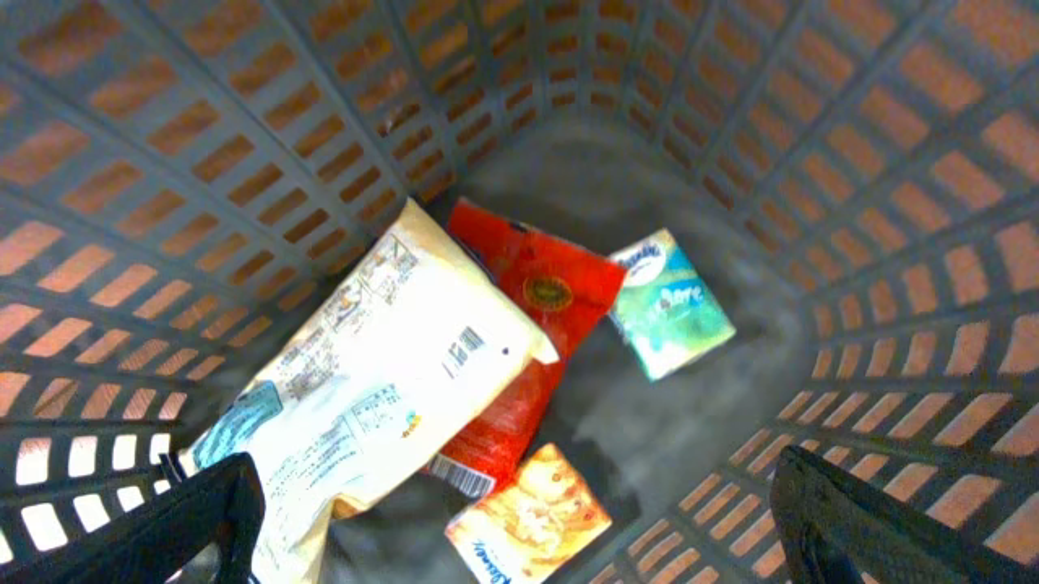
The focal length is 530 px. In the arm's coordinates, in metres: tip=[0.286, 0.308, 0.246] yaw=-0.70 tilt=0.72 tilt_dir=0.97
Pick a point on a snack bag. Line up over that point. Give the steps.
Snack bag: pixel (416, 341)
Where the gripper would land: (550, 449)
Offset right in the image: about -0.068 m
Offset up in the image: about 0.054 m
Image right, in the arm's axes = (cos(yaw), sin(yaw)) = (cos(-0.70), sin(-0.70)) = (0.765, -0.644)
Image up, in the arm's axes = (-sin(yaw), cos(yaw)) = (0.644, 0.765)
Move = offset right * image right + offset up * image up = -0.068 * (0.765, -0.644) + 0.054 * (0.644, 0.765) = (-0.017, 0.085) m
New position = tip + move = (0.286, 0.308) + (-0.017, 0.085) = (0.269, 0.393) m
Length of the move = sqrt((-0.017)^2 + 0.085^2) = 0.087 m
Lined up already (within 0.02 m)? 0.087 >= 0.02, so no
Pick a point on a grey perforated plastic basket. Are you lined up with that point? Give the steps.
Grey perforated plastic basket: pixel (806, 128)
Where the gripper would land: (550, 449)
Offset right in the image: about 0.118 m
Offset up in the image: about 0.140 m
Image right, in the arm's axes = (cos(yaw), sin(yaw)) = (cos(-0.70), sin(-0.70)) = (0.765, -0.644)
Image up, in the arm's axes = (-sin(yaw), cos(yaw)) = (0.644, 0.765)
Move = offset right * image right + offset up * image up = 0.118 * (0.765, -0.644) + 0.140 * (0.644, 0.765) = (0.180, 0.031) m
New position = tip + move = (0.286, 0.308) + (0.180, 0.031) = (0.466, 0.339) m
Length of the move = sqrt(0.180^2 + 0.031^2) = 0.183 m
Lined up (within 0.02 m)? 0.183 >= 0.02, so no
